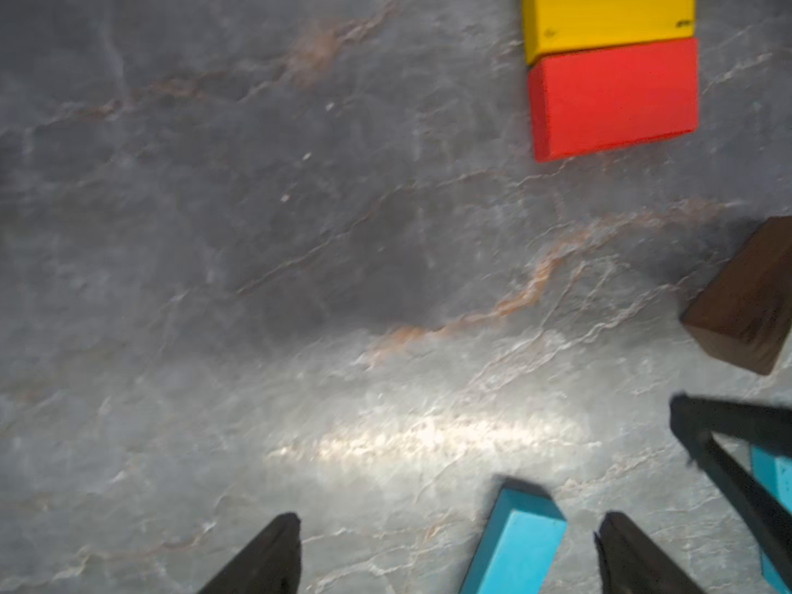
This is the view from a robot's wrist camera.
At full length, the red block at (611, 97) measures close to 62 millimeters.
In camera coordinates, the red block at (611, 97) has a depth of 131 millimeters.
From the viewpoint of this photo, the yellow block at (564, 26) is 125 millimeters away.
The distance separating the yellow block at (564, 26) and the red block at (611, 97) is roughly 27 millimeters.
